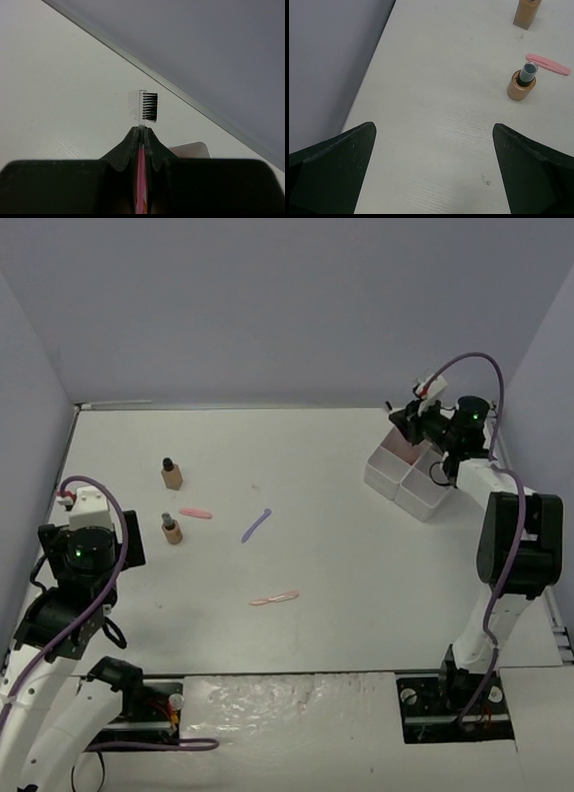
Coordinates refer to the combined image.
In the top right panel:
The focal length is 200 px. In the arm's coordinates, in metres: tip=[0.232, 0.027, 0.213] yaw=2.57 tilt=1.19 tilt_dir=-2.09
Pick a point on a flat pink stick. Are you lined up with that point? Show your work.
Flat pink stick: pixel (548, 64)
Going straight down, the gripper lands at: (455, 149)
Gap right in the image ≈ 0.170 m
Gap up in the image ≈ 0.145 m
Image right, in the arm's axes = (cos(yaw), sin(yaw)) = (cos(2.57), sin(2.57)) = (-0.841, 0.541)
Image up, in the arm's axes = (-sin(yaw), cos(yaw)) = (-0.541, -0.841)
Move = gap right × image right + gap up × image up = 0.170 × (-0.841, 0.541) + 0.145 × (-0.541, -0.841) = (-0.221, -0.030) m
Target = tip + move = (0.232, 0.027) + (-0.221, -0.030) = (0.011, -0.003) m
Length of the move = √((-0.221)² + (-0.030)²) = 0.223 m
Lined up (within 0.02 m)? 0.223 ≥ 0.02, so no
